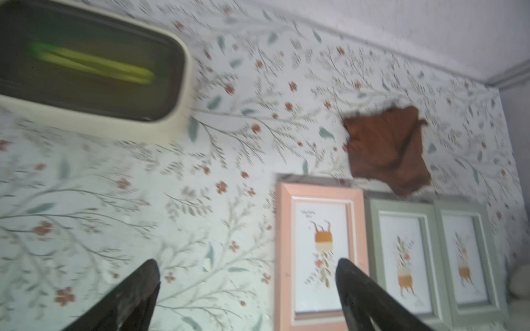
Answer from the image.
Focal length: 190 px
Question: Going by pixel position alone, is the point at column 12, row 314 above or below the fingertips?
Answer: Below.

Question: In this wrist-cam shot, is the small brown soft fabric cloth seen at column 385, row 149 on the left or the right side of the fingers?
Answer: Right.

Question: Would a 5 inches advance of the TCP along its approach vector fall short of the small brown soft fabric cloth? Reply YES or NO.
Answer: YES.

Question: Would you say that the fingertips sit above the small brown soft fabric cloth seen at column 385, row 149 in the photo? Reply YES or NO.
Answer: NO.

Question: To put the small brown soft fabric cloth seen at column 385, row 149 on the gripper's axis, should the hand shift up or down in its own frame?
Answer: Down.

